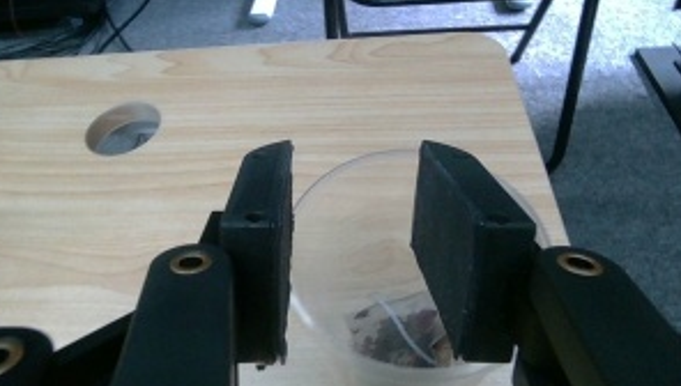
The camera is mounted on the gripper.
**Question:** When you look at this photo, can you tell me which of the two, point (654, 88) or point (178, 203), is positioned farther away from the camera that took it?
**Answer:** point (654, 88)

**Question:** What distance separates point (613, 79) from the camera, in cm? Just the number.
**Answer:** 118.1

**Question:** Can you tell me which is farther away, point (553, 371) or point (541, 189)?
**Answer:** point (541, 189)

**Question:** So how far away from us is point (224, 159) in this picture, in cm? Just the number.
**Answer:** 28.9

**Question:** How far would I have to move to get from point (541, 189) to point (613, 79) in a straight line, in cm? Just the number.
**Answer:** 109.2

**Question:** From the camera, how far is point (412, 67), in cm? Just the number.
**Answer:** 33.1

